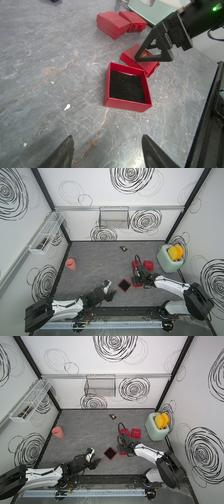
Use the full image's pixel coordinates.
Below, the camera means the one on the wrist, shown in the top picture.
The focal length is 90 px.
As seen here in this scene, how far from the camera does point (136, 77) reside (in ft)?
0.732

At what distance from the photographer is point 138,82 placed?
0.712 ft

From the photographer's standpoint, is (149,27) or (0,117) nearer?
(0,117)

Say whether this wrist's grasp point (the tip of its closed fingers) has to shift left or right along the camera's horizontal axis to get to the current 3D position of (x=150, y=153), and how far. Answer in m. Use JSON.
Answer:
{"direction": "right", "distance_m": 0.036}

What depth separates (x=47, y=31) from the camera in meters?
0.237

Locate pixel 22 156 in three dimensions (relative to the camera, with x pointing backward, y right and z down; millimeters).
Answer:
(-107, -108, 81)

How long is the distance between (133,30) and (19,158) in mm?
428

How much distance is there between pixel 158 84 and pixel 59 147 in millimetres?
252

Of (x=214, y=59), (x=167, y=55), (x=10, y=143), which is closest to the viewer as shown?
(x=10, y=143)

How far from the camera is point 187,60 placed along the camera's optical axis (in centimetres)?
38.4

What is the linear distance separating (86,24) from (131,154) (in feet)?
1.173

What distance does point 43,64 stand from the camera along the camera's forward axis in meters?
0.182

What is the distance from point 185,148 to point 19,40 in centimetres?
38.9

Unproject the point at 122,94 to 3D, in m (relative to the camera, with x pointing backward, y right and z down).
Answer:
(-0.191, 0.021, 0.020)

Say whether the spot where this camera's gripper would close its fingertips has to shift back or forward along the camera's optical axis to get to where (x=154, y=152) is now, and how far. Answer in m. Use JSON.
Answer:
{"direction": "back", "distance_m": 0.024}

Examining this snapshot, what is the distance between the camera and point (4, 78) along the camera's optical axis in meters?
0.146

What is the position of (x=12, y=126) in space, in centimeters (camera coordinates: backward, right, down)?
(-11.8, -13.3, 5.2)

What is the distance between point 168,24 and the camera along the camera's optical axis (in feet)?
0.567

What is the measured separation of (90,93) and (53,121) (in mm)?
73

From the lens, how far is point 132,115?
18.2 centimetres

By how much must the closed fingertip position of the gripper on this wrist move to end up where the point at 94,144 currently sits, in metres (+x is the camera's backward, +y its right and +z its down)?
(-0.042, -0.021, 0.033)

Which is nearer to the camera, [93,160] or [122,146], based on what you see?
[93,160]

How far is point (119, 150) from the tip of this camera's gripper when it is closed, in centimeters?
6.7

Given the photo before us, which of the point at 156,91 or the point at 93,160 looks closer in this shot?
the point at 93,160

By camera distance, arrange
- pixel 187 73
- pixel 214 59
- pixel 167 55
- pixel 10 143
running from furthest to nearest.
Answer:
pixel 214 59 → pixel 187 73 → pixel 167 55 → pixel 10 143

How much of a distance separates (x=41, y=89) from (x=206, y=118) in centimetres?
36.2

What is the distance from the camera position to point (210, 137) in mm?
207
